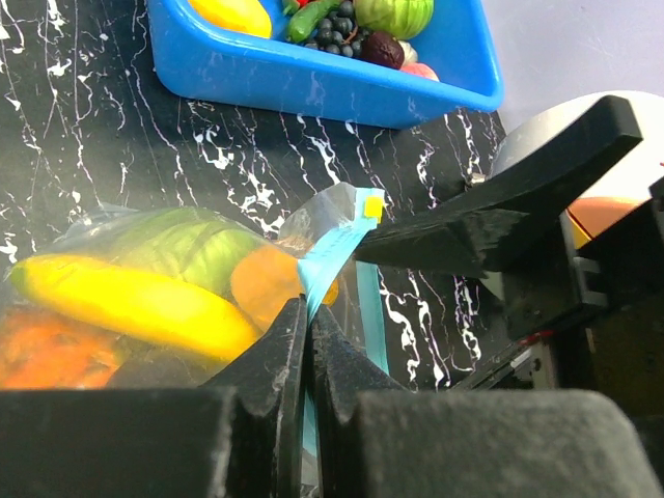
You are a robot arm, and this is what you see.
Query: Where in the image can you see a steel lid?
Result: I don't see a steel lid.
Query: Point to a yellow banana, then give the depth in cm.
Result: x=132, y=302, 23 cm
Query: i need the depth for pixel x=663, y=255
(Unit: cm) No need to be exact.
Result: 16 cm
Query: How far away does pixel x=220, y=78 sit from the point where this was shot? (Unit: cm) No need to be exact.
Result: 38 cm
